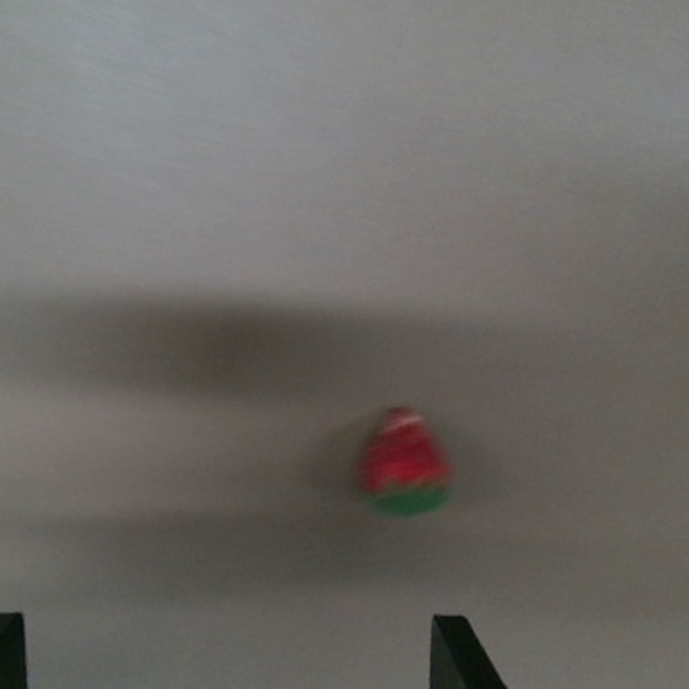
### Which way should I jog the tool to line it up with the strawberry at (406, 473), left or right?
right

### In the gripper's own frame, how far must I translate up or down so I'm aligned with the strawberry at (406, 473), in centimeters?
2.0 up

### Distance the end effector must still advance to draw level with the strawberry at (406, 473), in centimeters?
7.5

